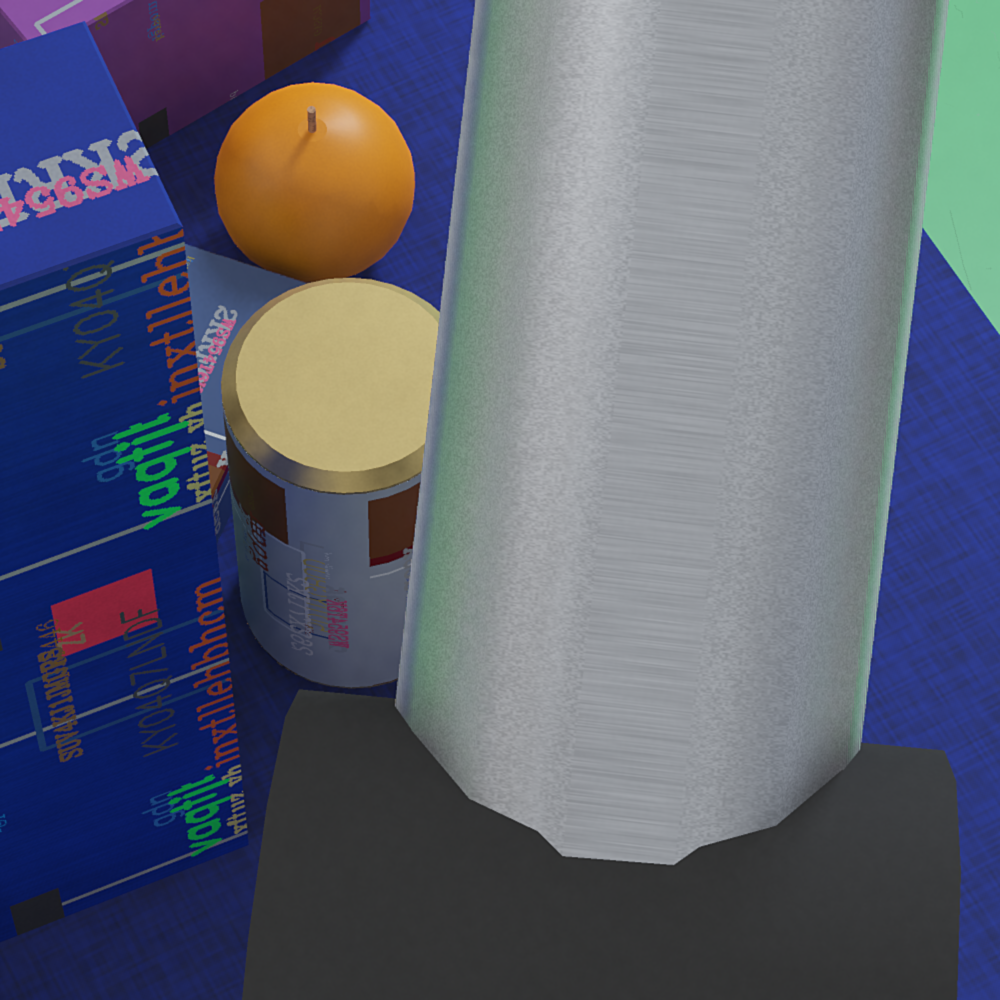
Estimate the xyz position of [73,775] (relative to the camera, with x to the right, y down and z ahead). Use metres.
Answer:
(-0.109, 0.071, 0.886)

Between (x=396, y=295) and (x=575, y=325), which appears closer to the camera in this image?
(x=575, y=325)

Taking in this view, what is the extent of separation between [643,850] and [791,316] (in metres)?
0.061

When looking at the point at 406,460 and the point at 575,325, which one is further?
the point at 406,460

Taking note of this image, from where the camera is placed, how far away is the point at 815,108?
0.379m

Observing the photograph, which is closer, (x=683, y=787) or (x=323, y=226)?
(x=683, y=787)

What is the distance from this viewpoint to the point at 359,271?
1044mm

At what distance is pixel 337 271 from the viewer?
1036mm

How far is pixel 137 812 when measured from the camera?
92.1cm

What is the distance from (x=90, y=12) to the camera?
3.336ft

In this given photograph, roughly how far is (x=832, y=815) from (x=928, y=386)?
2.209 feet

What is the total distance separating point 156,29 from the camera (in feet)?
3.410

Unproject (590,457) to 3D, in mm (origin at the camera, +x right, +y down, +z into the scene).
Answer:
(10, -5, 379)

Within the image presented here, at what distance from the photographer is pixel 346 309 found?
0.914m

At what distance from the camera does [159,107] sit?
1.072 meters

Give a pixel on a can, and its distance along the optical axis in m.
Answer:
[329,472], 0.890 m

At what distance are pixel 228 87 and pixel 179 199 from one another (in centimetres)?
4.1

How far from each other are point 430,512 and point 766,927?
6.2 centimetres
